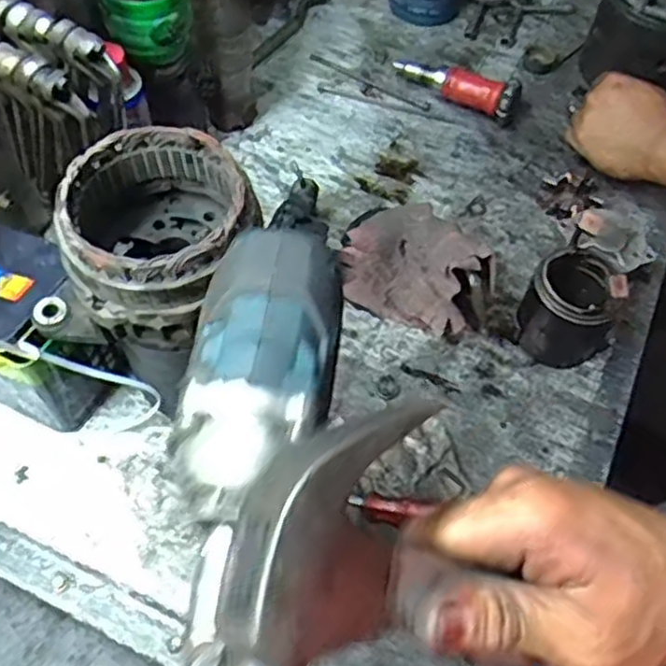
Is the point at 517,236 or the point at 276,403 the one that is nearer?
the point at 276,403

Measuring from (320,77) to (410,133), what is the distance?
0.14 meters

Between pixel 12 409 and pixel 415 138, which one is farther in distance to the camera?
pixel 415 138

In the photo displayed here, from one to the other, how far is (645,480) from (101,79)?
53.91 inches

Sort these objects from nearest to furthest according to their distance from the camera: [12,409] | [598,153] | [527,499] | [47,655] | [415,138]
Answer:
[527,499] < [47,655] < [12,409] < [598,153] < [415,138]

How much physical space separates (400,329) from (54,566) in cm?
35.1

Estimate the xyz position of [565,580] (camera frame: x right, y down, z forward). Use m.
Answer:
(0.082, 0.087, 0.258)

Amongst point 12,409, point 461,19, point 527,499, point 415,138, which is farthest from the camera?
point 461,19

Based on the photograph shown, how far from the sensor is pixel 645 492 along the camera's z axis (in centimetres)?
151.0

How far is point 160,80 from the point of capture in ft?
2.33

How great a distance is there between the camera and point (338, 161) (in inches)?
32.11

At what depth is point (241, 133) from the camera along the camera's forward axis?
83.3cm

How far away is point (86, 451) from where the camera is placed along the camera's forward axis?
62.9 centimetres

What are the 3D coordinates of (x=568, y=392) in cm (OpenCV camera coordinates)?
(21.8, 5.5, 66.9)

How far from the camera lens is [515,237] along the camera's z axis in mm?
765

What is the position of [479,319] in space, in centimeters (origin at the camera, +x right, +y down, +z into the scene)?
(14.1, -1.3, 69.4)

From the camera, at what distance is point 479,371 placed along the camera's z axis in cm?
67.7

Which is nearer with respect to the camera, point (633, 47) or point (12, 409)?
point (12, 409)

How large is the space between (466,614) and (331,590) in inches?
2.10

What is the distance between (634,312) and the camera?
2.356 feet

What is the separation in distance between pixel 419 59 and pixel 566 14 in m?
0.26

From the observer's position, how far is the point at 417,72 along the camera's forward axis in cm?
86.4

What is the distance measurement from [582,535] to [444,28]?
83.5 cm
